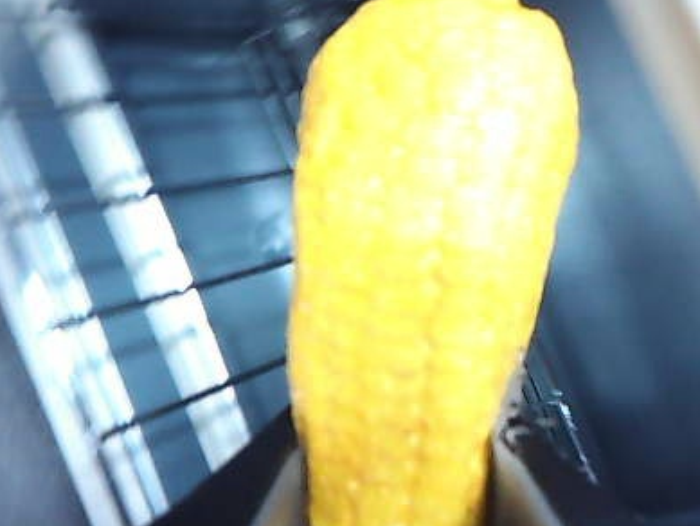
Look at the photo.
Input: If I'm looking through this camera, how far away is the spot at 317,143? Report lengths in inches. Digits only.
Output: 4
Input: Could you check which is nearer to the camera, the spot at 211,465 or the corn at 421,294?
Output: corn at 421,294
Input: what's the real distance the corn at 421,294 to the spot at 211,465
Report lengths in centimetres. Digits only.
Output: 14
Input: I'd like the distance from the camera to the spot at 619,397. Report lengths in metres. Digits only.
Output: 0.38
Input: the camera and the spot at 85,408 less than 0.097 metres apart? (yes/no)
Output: No
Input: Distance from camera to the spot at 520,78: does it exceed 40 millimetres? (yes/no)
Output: Yes
